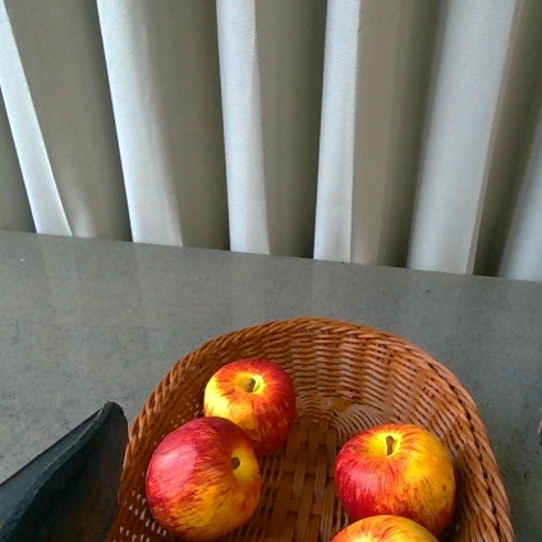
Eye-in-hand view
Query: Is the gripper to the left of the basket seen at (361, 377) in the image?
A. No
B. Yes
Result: B
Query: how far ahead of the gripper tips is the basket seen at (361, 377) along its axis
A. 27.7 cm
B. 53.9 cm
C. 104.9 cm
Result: A
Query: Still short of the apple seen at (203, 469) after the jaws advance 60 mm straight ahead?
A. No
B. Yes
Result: B
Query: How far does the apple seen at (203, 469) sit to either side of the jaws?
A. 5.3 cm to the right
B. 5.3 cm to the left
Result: B
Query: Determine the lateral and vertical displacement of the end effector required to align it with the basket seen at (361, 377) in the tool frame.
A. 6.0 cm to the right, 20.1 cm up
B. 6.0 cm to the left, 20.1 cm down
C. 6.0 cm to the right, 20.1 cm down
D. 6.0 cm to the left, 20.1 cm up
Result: C
